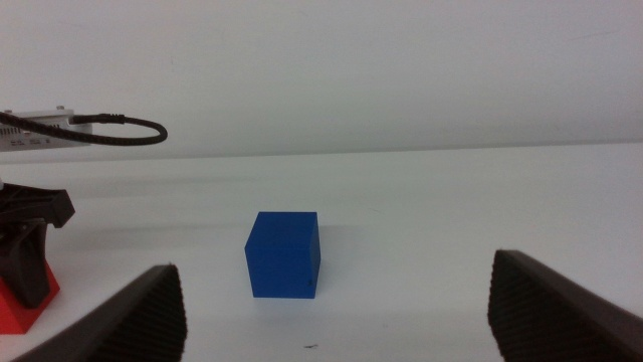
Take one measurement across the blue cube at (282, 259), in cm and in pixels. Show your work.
Real size ~ 6.7 cm
Endpoints: (282, 212), (282, 298)
Size in the image = 298 - 212 = 86 px
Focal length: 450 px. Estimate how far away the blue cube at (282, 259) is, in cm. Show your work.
Distance = focal length * real size / size in the image = 450 * 6.7 / 86 = 35.1 cm
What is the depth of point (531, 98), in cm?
61.5
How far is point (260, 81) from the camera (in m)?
0.613
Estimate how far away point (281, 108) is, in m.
0.632
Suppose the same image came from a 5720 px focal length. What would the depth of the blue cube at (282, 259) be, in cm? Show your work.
Distance = focal length * real size / size in the image = 5720 * 6.7 / 86 = 445.6 cm
